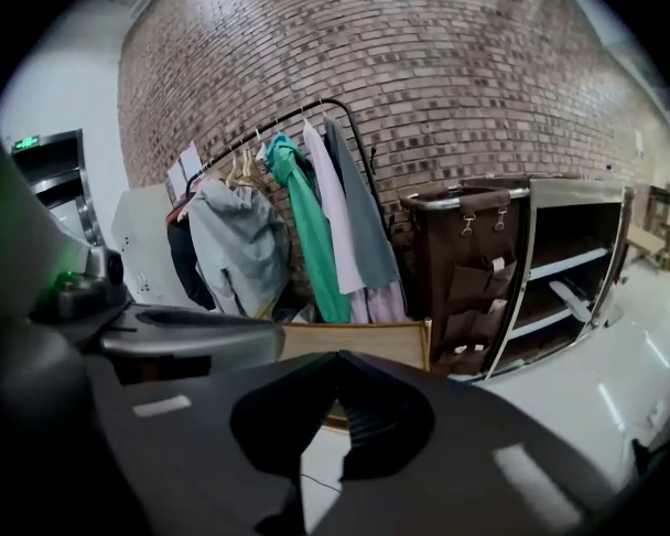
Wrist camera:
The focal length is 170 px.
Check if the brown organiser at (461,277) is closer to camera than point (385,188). yep
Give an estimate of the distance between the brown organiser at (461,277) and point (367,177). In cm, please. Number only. 50.3
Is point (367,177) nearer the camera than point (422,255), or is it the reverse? point (422,255)
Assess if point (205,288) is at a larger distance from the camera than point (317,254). yep
